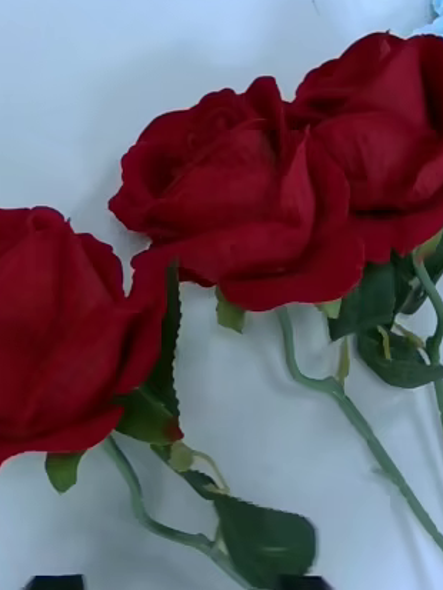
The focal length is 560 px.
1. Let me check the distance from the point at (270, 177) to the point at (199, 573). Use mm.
About 175 millimeters
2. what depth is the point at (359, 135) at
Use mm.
About 189 millimeters
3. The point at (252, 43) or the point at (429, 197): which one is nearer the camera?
The point at (429, 197)
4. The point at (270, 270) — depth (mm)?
About 188 millimeters
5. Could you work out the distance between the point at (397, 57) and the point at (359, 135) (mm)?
About 35 millimeters
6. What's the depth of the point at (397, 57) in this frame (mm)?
About 199 millimeters
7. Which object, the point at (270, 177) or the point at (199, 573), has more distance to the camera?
The point at (199, 573)
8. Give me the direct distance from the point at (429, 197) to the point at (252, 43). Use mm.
About 110 millimeters
